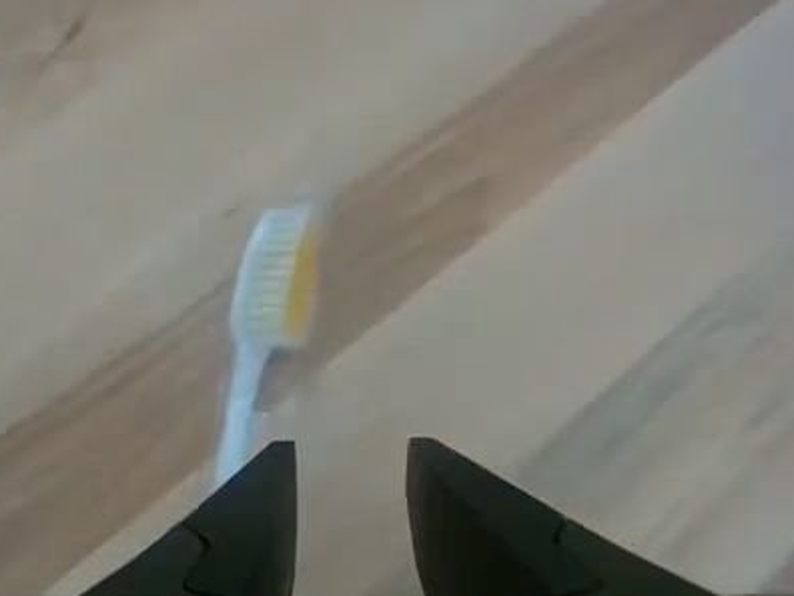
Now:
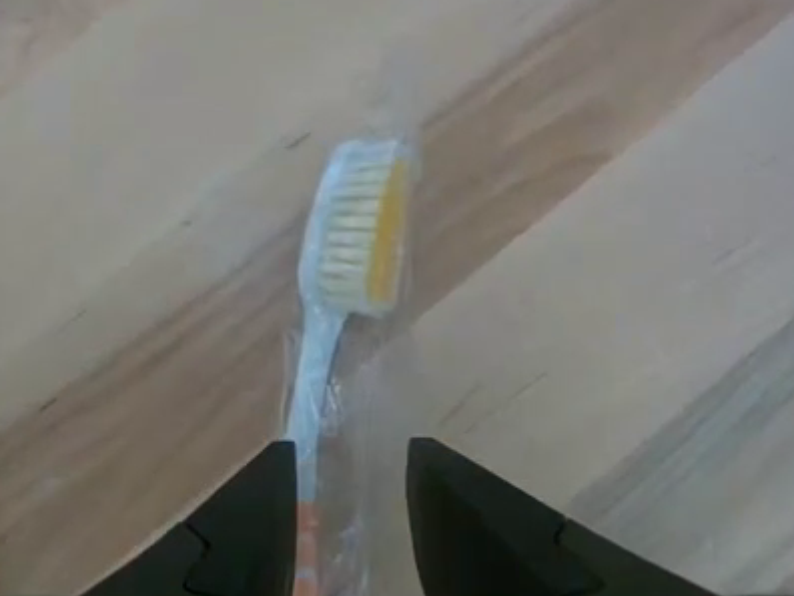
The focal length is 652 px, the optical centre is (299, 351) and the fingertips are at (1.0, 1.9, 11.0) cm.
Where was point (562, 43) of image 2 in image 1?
[455, 134]
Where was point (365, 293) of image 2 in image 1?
[284, 331]
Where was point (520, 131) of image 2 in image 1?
[417, 205]
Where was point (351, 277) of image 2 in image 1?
[273, 318]
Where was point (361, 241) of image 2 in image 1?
[281, 288]
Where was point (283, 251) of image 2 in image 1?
[218, 302]
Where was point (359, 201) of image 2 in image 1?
[279, 256]
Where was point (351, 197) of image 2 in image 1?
[273, 253]
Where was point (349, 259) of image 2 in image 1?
[271, 303]
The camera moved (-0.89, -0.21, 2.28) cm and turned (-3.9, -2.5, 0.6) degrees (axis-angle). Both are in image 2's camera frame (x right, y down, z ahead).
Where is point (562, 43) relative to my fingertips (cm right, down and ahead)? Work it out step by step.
Same point in image 1: (455, 134)
Lens distortion: small
Without the rotation = (455, 134) rotated by (3.9, 2.5, -0.6) degrees = (487, 79)
Disparity in x = 487 − 562 = -75 px
Pixels from centre = 487 − 299 = 188 px
Depth = (focal length × move right − pixels from centre × move ahead) ÷ disparity = (652 × (-0.89) − 188 × 2.28) ÷ (-75) = (-580.28 − 428.64) ÷ (-75) = -1008.92 ÷ (-75) = 13.5 cm
Right of the camera = (x − centre x) × depth ÷ focal length = (562 − 299) × 13.5 ÷ 652 = 5.4 cm
Down from the camera = (y − centre y) × depth ÷ focal length = (43 − 351) × 13.5 ÷ 652 = -6.4 cm
From the fingertips = (right, down, depth) − fingertips = (5.4, -6.4, 13.5) − (1.0, 1.9, 11.0) = (4.4, -8.3, 2.5) cm
Between the fingers? no
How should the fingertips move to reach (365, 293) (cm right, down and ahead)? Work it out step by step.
Same point in image 1: (284, 331)
Lens distortion: small
Without the rotation = (284, 331) rotated by (3.9, 2.5, -0.6) degrees = (312, 286)
Disparity in x = 312 − 365 = -53 px
Pixels from centre = 312 − 299 = 13 px
Depth = (focal length × move right − pixels from centre × move ahead) ÷ disparity = (652 × (-0.89) − 13 × 2.28) ÷ (-53) = (-580.28 − 29.64) ÷ (-53) = -609.92 ÷ (-53) = 11.5 cm
Right of the camera = (x − centre x) × depth ÷ focal length = (365 − 299) × 11.5 ÷ 652 = 1.2 cm
Down from the camera = (y − centre y) × depth ÷ focal length = (293 − 351) × 11.5 ÷ 652 = -1.0 cm
From the fingertips = (right, down, depth) − fingertips = (1.2, -1.0, 11.5) − (1.0, 1.9, 11.0) = (0.2, -2.9, 0.5) cm
Between the fingers? no
